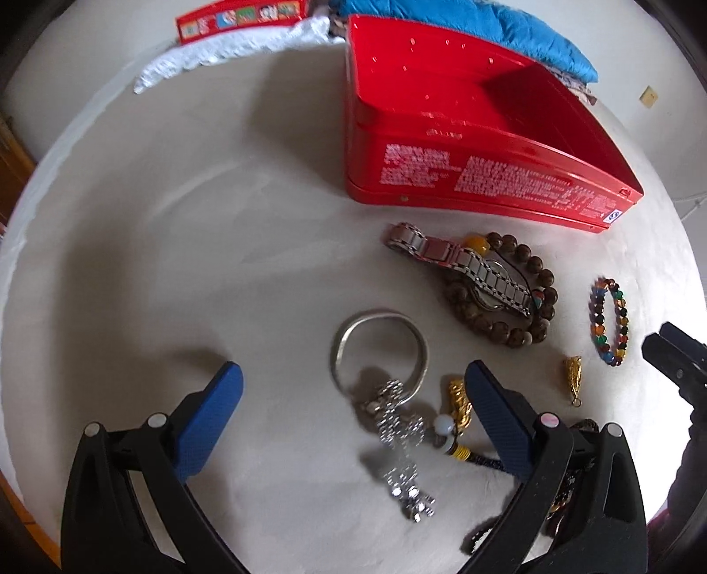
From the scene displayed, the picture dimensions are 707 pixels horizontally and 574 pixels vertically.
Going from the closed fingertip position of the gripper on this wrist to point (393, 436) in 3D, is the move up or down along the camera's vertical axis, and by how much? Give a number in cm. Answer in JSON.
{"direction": "down", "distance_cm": 3.4}

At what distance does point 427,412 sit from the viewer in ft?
0.391

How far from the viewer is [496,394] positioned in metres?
0.081

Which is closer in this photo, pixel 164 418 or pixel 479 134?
pixel 164 418

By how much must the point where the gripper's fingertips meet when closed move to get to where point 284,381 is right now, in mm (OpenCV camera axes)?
(-33, 8, -10)

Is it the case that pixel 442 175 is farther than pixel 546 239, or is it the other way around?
pixel 546 239

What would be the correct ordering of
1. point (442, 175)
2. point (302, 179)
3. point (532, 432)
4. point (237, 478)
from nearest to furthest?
point (532, 432) < point (237, 478) < point (442, 175) < point (302, 179)

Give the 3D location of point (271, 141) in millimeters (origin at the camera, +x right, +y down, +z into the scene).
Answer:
(-62, -111, 174)

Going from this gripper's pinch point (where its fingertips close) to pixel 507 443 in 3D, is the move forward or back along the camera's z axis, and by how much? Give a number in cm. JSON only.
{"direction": "back", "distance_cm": 6.3}

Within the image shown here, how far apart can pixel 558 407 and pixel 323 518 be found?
0.485 ft

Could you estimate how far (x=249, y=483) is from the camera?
0.100 metres

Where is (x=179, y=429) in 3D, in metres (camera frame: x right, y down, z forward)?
(-0.053, 0.042, 0.061)

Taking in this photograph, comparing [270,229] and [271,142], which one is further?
[271,142]

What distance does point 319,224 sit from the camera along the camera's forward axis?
0.150 m

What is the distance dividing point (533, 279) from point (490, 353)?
2.36 inches

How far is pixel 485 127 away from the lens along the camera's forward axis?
100mm

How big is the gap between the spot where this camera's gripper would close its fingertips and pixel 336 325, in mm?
20

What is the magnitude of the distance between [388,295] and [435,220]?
59 millimetres

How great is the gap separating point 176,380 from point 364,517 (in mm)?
118

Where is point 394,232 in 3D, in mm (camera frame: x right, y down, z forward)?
(22, -33, 149)

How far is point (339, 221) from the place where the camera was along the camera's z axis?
152 millimetres

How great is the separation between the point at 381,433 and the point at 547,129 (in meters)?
0.357

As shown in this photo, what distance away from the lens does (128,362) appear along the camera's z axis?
0.371ft

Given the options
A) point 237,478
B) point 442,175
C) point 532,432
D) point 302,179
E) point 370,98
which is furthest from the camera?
point 370,98

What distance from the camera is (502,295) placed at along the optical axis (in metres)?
0.136

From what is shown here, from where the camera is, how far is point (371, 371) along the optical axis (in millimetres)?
125

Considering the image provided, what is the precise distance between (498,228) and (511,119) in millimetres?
179
